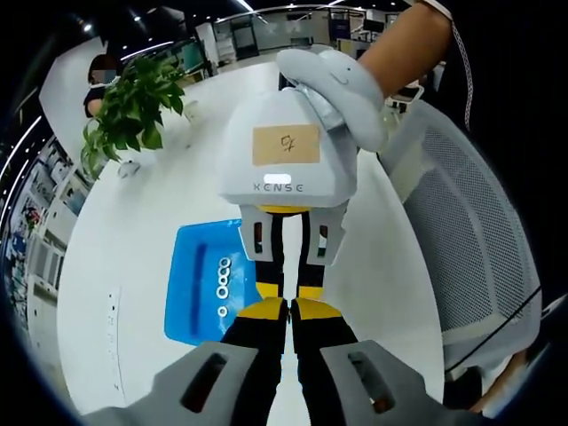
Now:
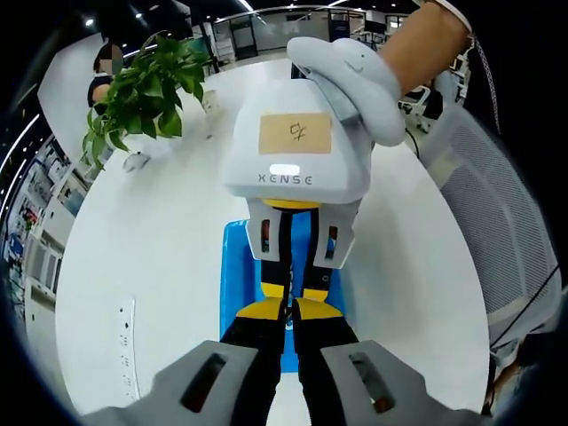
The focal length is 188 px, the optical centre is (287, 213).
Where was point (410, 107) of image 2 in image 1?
[405, 106]
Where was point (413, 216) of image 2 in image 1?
[358, 222]
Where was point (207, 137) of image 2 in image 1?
[187, 146]
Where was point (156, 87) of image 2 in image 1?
[135, 109]
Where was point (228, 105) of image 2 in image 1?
[212, 113]
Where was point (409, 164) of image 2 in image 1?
[368, 168]
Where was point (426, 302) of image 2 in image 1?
[358, 312]
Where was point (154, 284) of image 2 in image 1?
[136, 275]
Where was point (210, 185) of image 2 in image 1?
[182, 193]
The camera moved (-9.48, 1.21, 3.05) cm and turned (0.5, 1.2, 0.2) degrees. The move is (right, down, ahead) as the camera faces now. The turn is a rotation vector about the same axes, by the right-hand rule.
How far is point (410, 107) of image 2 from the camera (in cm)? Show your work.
Same point in image 1: (405, 106)
Lens distortion: too large to triangulate
Depth ≈ 148.3 cm
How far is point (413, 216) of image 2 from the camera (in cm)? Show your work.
Same point in image 1: (358, 222)
Lens distortion: too large to triangulate
Depth ≈ 24.9 cm
